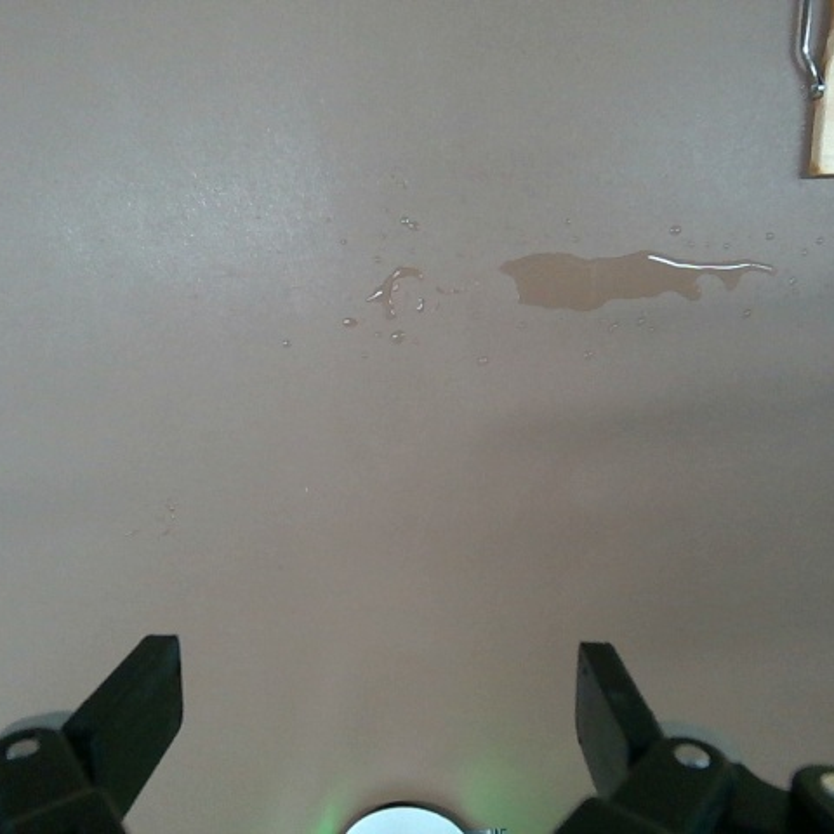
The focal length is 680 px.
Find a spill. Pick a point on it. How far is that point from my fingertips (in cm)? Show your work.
Where the fingertips would meet: pixel (380, 679), depth ≈ 16.4 cm
Spill: pixel (553, 278), depth ≈ 56.8 cm
Forward = object depth − fingertip depth = 56.8 − 16.4 = 40.4 cm
Right of the fingertips ≈ 12.1 cm
Down from the fingertips ≈ -18.5 cm
Straight-line distance = √(forward² + right² + down²) = √(40.4² + 12.1² + (-18.5)²) = 46.1 cm
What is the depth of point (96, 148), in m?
0.544
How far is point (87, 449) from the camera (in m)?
0.608
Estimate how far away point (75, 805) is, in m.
0.086
